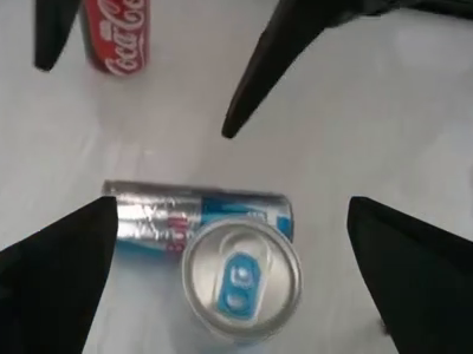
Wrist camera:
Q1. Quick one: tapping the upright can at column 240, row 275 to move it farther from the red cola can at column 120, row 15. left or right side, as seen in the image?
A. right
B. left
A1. B

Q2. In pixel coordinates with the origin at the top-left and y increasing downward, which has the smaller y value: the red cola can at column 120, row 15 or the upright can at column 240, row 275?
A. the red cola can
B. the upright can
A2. A

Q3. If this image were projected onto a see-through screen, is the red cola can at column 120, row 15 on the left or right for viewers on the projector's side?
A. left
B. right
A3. A

